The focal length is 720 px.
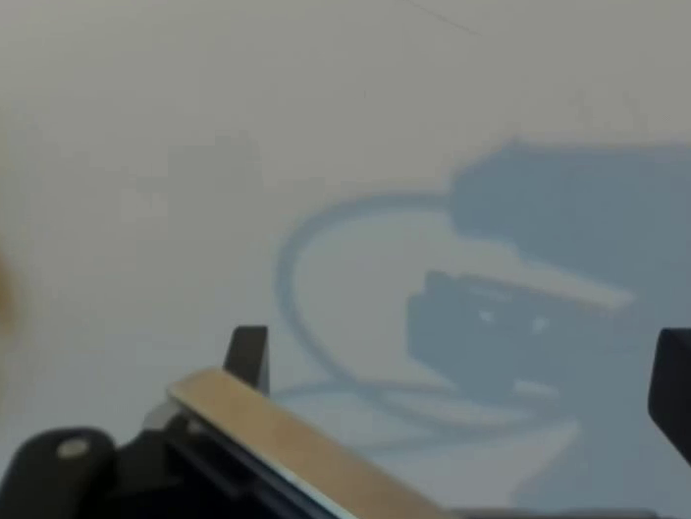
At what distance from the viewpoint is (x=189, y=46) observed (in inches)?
11.87

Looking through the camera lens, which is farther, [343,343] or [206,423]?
[343,343]

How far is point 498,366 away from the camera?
0.354 meters

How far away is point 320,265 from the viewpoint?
34.1cm

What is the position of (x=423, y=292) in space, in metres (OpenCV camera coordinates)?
(0.037, 0.015, 0.341)

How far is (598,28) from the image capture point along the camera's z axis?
279 mm

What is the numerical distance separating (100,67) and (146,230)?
0.078m

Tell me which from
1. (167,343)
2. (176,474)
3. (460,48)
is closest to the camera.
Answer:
(176,474)

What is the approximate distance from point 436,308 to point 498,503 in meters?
0.126

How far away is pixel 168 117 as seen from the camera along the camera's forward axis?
0.317m

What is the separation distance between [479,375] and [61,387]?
0.749 feet

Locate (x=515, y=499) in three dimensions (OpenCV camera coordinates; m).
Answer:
(0.091, 0.129, 0.392)

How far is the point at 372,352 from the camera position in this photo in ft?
1.181

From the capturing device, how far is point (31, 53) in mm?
311

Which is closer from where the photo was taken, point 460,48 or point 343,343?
point 460,48

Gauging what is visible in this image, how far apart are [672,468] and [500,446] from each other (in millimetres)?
85

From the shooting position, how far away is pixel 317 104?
30.6 centimetres

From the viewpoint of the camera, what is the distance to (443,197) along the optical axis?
1.042 ft

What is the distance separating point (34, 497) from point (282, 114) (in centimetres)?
23.9

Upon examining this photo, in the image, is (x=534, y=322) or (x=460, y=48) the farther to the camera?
(x=534, y=322)

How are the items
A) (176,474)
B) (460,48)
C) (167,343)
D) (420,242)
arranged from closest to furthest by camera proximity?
(176,474) → (460,48) → (420,242) → (167,343)

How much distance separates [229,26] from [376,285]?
134mm

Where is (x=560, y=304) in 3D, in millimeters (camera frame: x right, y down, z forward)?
(99, 21, 334)
